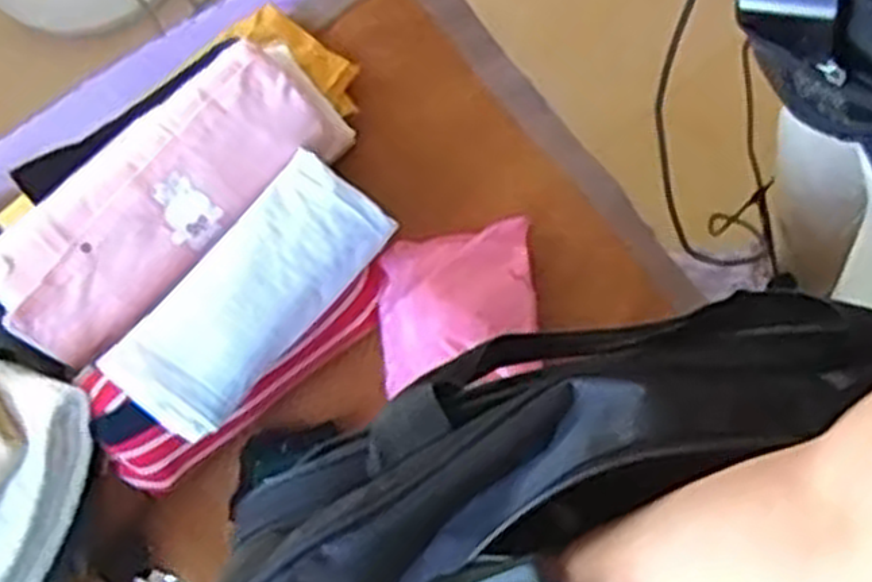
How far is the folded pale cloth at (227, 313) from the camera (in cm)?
73.6
